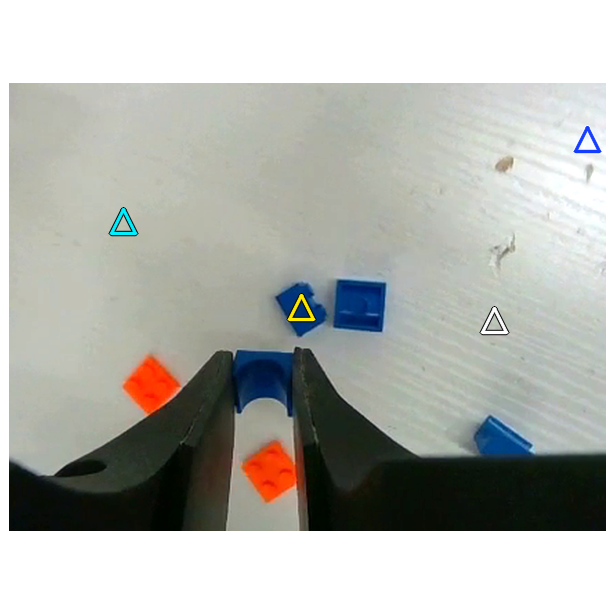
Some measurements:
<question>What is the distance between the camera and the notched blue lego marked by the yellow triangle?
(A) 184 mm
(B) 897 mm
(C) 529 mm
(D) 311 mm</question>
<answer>(A)</answer>
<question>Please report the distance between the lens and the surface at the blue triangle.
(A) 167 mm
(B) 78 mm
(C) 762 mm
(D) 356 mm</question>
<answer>(A)</answer>
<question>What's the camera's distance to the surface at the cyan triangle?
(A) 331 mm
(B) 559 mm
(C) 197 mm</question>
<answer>(C)</answer>
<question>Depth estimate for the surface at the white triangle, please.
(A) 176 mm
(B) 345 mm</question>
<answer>(A)</answer>
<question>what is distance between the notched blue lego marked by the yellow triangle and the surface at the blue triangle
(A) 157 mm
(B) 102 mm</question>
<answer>(B)</answer>
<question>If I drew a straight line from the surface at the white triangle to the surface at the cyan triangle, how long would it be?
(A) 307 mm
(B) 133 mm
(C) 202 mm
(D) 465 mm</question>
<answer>(B)</answer>
